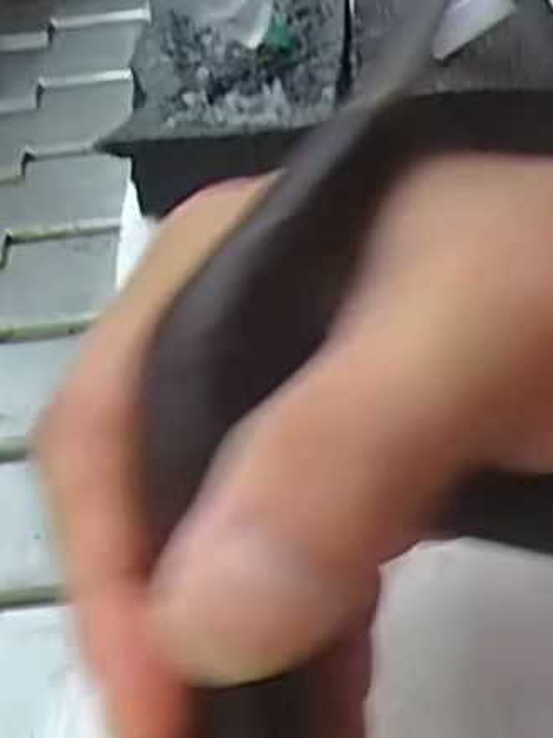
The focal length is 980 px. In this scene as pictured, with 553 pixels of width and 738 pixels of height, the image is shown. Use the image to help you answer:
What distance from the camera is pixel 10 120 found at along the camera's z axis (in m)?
0.560

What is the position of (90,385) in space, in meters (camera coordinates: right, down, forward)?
(-0.027, 0.003, 0.150)

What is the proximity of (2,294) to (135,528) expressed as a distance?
12.45 inches

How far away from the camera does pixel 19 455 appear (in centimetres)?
37.7

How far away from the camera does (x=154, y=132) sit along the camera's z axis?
341 millimetres

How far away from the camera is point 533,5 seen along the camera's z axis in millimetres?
342

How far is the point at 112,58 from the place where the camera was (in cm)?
55.9

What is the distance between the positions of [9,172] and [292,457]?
0.420 meters

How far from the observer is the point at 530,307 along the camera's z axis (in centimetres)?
13.3

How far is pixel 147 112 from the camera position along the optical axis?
1.156 ft

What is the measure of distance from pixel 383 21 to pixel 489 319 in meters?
0.282

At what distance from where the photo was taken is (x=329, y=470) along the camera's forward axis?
0.118 m

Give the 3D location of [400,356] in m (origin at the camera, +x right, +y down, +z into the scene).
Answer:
(0.016, -0.002, 0.128)

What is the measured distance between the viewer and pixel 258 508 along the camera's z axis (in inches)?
4.73

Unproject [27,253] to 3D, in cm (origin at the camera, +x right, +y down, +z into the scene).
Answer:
(-10.9, -5.0, 45.6)

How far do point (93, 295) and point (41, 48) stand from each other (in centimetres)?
23.6
